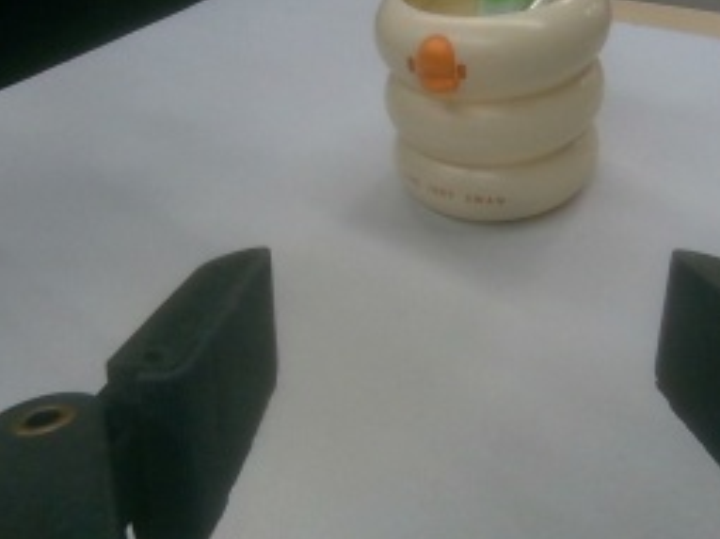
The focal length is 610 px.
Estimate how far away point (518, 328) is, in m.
0.25
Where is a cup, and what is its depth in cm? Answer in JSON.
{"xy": [492, 74], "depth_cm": 23.9}
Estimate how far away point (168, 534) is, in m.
0.07
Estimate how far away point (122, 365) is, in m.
0.07
